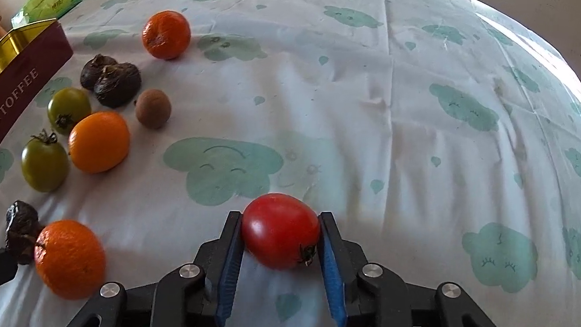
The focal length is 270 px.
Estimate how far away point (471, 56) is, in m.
0.23
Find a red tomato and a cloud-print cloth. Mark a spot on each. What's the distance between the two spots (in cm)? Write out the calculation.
Red tomato: at (280, 230), depth ~ 10.0 cm
Cloud-print cloth: at (413, 116), depth ~ 17.3 cm
Offset across the image ~ 10.9 cm
Depth offset = 17.3 - 10.0 = 7.3 cm
Straight-line distance = sqrt(offset across the image**2 + depth offset**2) = sqrt(10.9**2 + 7.3**2) = 13.1 cm
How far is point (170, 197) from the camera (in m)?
0.14
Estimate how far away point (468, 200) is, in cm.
13.5
